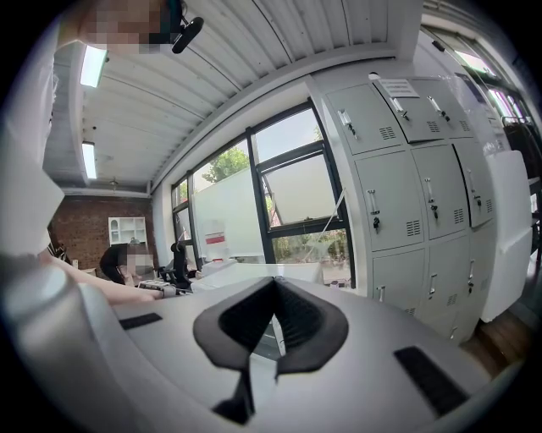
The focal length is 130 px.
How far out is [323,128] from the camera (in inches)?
46.78

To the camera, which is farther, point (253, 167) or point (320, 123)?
point (253, 167)

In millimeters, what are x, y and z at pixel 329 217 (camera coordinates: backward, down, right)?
(-1256, 25, 584)

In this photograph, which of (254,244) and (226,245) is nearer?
(226,245)

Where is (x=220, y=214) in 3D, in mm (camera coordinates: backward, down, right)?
(-2072, -16, -888)

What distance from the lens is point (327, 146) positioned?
3.900ft

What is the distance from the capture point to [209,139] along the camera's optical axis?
1.777 metres

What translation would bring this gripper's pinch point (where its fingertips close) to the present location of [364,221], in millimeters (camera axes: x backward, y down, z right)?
(-385, -24, 407)

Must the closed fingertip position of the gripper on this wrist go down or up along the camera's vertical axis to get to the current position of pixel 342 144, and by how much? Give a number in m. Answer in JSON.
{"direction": "up", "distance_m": 0.394}

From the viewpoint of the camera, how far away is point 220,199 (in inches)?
81.94

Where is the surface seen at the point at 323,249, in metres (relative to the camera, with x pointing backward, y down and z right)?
(-1.350, 0.387, 0.567)

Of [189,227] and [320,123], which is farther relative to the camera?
[189,227]

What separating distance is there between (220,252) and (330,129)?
1477mm

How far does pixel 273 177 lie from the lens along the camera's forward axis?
5.425 feet

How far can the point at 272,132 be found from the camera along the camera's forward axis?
5.336ft

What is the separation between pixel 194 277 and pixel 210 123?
279.7 cm

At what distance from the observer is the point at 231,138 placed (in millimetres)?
1880

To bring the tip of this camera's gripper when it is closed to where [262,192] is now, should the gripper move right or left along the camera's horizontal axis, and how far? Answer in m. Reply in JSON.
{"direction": "left", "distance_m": 0.123}

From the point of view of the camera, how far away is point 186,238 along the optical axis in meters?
2.700

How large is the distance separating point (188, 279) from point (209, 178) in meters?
1.895

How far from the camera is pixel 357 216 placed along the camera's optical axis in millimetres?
575

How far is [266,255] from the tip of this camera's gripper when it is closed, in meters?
1.524

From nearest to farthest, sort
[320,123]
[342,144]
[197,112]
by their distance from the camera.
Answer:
[342,144]
[320,123]
[197,112]

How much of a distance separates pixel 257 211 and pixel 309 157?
0.897 metres

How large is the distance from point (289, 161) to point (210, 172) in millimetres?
1606

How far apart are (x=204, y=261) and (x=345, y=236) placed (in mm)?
2596

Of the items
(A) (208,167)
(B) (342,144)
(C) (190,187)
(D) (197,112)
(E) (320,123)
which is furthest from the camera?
(C) (190,187)
